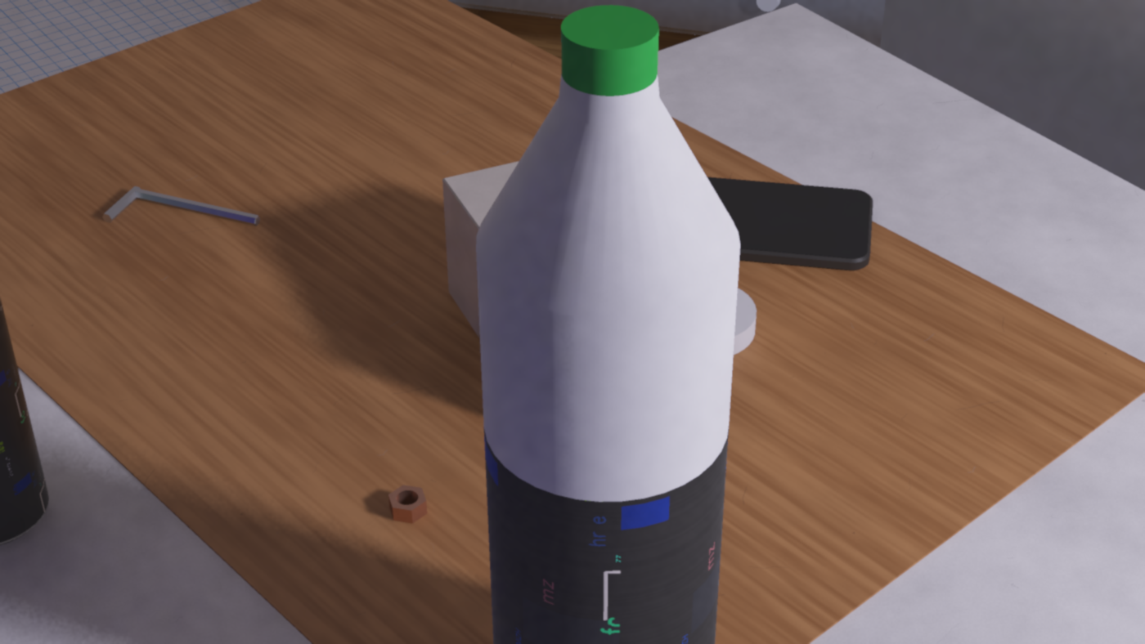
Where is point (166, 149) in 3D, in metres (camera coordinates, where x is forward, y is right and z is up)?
(1.083, -0.253, 0.108)

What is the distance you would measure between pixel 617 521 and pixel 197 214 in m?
0.505

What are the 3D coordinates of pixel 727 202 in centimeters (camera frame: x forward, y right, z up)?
(101.6, 9.0, 7.0)

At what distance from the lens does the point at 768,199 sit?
1019mm

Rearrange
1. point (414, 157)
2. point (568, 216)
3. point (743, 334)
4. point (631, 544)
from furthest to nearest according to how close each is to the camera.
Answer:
point (414, 157), point (743, 334), point (631, 544), point (568, 216)

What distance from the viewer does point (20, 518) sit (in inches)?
31.29

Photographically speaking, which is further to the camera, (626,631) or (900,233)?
(900,233)

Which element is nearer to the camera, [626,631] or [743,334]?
[626,631]

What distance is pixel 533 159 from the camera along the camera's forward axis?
0.554 meters

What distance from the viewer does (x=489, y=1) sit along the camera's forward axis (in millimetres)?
2065

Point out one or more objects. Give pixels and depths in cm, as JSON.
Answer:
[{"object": "nut", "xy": [406, 498], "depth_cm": 81.7}, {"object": "hex key", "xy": [179, 205], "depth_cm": 102.4}]

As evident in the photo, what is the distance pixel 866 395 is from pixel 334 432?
26.8 cm

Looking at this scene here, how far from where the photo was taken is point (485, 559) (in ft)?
2.590

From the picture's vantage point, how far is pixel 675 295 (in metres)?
0.549

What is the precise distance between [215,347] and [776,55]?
0.463 meters

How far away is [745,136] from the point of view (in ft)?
3.595

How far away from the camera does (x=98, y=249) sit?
99.3 cm

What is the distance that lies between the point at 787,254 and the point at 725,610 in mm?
272
